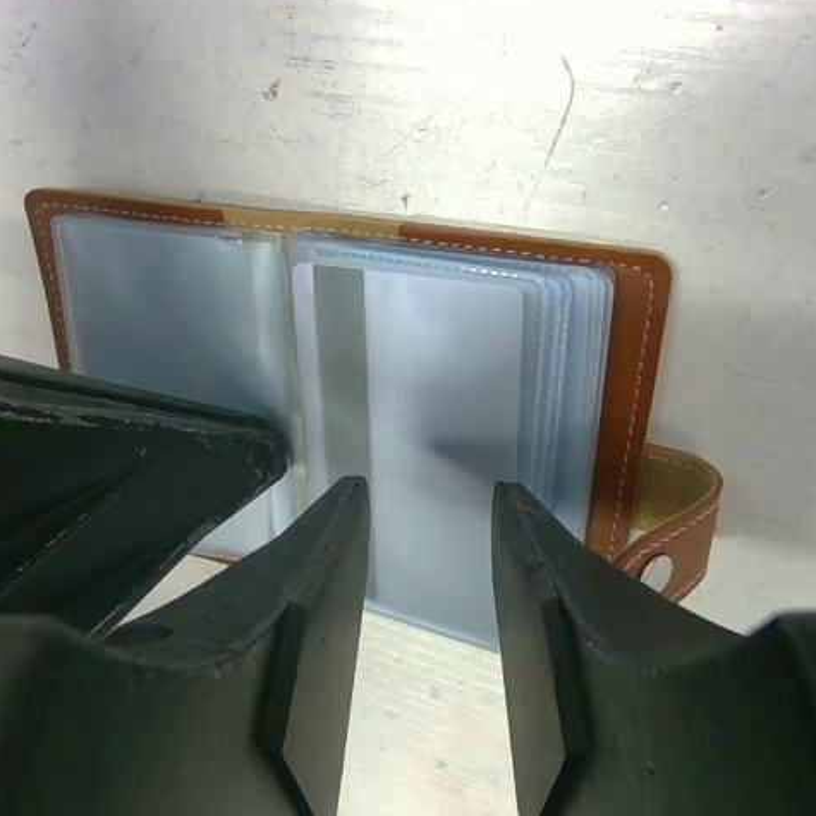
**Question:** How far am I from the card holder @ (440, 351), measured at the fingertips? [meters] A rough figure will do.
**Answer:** 0.03

